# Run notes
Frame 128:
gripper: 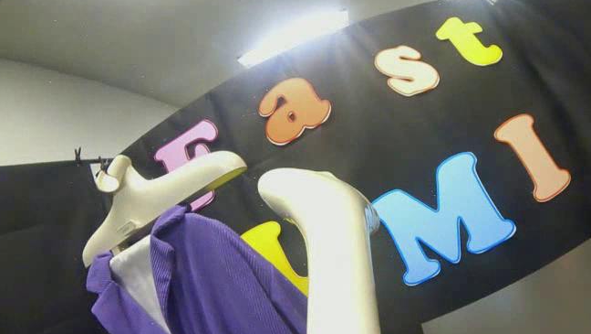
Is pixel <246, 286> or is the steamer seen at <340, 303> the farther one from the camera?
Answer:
pixel <246, 286>
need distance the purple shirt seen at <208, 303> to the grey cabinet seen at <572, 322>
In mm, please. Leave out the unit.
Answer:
511
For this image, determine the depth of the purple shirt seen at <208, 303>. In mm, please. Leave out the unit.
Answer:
315
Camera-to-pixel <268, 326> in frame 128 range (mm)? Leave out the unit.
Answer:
301
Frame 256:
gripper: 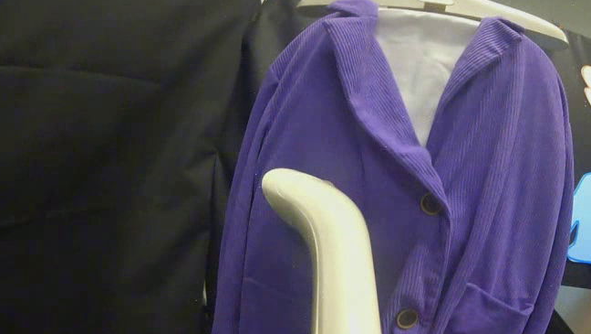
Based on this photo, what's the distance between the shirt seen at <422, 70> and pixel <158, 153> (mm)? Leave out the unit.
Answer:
687
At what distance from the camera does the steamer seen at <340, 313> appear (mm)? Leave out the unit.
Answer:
109
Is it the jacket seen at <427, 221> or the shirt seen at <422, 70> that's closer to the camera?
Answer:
jacket
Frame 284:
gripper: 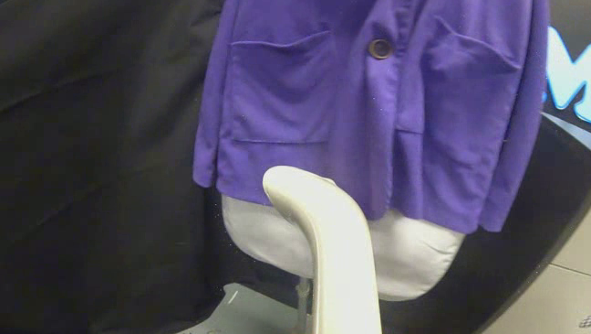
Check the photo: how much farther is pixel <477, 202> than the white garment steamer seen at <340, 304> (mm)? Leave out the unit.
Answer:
166
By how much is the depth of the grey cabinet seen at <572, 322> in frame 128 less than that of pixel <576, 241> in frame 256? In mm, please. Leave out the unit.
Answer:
323
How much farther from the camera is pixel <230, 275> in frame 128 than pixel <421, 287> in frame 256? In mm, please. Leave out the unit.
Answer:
101
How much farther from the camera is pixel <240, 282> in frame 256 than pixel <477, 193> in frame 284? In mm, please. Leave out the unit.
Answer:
45
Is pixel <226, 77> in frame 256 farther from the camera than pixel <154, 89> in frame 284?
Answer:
yes
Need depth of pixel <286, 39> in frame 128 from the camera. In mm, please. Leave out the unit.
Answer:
3116
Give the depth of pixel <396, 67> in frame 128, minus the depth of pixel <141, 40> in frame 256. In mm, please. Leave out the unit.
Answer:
255
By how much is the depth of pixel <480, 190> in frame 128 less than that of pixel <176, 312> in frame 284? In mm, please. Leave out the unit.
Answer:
266
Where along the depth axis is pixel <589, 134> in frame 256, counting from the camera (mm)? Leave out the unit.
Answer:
598
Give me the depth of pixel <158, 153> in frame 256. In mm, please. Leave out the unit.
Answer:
754
